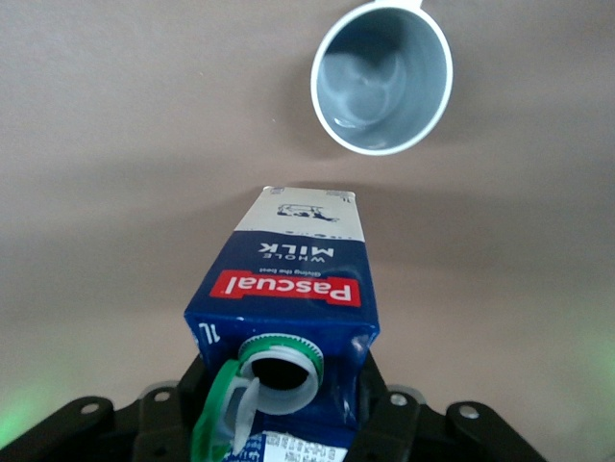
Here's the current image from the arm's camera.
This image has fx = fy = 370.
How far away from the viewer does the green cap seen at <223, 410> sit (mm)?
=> Around 115 mm.
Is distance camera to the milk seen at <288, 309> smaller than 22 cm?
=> Yep.
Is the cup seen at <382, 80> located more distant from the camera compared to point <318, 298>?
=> Yep.
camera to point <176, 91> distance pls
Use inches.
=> That's 12.1 in.
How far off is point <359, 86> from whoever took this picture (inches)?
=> Depth: 12.0 in.
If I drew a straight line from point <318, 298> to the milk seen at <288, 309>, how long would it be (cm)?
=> Straight line: 1.3 cm.
